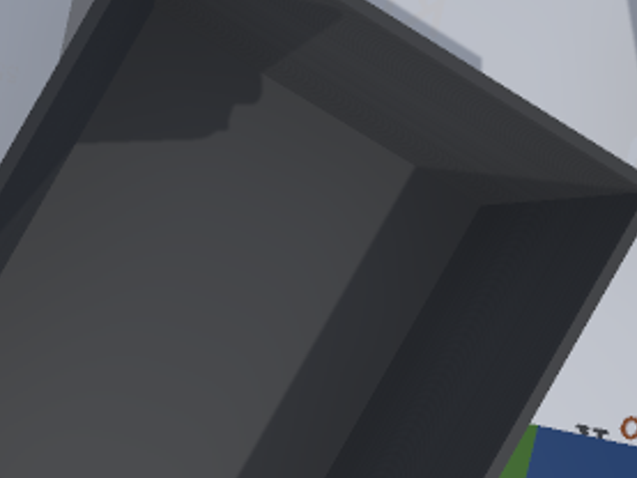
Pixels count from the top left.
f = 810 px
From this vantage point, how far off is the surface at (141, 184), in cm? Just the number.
22.0

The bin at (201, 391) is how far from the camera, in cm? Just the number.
22.4

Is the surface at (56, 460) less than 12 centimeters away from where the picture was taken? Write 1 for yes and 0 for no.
0

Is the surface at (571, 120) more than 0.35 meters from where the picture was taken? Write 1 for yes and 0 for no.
0

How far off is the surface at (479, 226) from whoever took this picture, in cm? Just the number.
23.6

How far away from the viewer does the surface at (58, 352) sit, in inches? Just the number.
8.4

